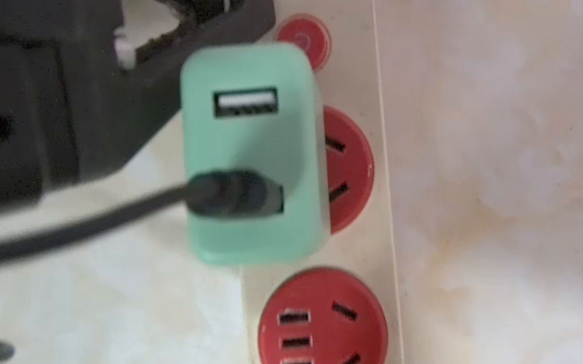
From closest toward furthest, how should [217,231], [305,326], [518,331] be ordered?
[217,231], [305,326], [518,331]

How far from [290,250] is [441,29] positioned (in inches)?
4.56

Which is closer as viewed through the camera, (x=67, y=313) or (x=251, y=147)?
(x=251, y=147)

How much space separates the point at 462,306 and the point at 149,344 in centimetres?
10.9

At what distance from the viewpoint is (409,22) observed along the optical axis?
17.9 cm

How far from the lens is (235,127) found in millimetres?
100

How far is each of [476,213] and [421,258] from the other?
2.5 centimetres

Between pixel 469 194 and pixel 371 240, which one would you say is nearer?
pixel 371 240

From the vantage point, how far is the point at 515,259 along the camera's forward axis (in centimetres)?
16.8

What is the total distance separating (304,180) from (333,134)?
0.174ft

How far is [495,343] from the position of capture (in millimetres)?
167

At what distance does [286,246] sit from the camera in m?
0.097

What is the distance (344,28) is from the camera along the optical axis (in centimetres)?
15.3

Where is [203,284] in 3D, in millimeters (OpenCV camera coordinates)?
(-30, 33, 181)

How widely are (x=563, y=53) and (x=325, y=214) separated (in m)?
0.125

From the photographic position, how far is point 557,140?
0.557 ft

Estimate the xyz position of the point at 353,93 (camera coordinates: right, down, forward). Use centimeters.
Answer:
(1.9, -2.5, 15.1)

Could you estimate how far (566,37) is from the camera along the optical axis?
0.565ft

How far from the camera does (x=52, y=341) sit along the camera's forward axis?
7.30 inches

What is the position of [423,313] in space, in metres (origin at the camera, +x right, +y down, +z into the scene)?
(0.046, 0.042, 0.170)

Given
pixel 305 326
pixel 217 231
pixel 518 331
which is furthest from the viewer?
pixel 518 331

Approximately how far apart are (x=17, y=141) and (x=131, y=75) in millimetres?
41

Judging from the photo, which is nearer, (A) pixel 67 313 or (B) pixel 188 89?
(B) pixel 188 89
